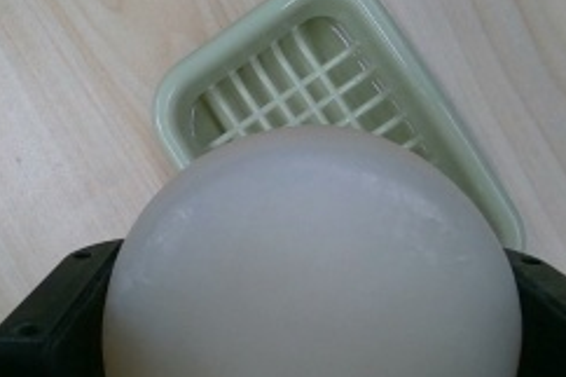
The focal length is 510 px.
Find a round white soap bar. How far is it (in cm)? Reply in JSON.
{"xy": [312, 321], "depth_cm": 7.2}
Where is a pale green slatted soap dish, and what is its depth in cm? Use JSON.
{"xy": [312, 64], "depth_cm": 17.9}
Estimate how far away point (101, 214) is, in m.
0.204
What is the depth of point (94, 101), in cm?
20.0
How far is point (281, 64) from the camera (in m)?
0.179
